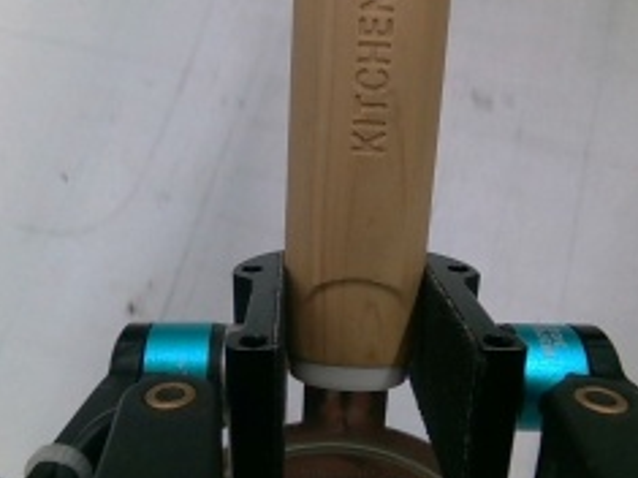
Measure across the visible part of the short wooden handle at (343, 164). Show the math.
True size ≈ 2.1 cm
Edges: (288, 161), (432, 171)
Size in pixels = √((432 − 288)² + (171 − 161)²) = 144 px
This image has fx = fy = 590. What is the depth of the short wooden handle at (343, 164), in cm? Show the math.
Depth = focal length × true size / size in pixels = 590 × 2.1 / 144 = 8.6 cm
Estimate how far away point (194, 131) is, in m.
0.22
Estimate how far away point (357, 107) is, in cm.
8.1
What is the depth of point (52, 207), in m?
0.21
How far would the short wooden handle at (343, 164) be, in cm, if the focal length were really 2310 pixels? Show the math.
Depth = focal length × true size / size in pixels = 2310 × 2.1 / 144 = 33.7 cm
